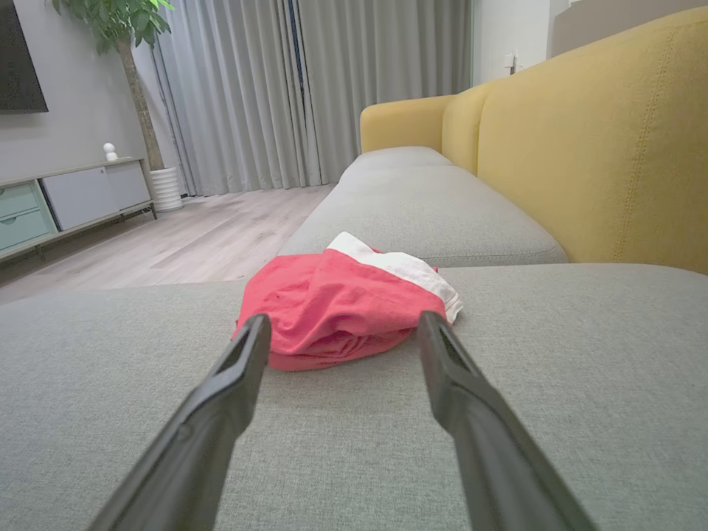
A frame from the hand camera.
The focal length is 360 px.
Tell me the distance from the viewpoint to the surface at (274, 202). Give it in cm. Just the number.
312.6
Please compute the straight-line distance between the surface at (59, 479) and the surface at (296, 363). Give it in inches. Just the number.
6.7
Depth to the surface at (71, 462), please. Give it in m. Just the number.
0.221
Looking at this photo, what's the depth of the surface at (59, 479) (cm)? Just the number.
21.1
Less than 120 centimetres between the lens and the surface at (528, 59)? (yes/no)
No.
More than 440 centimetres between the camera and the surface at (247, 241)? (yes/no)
No.
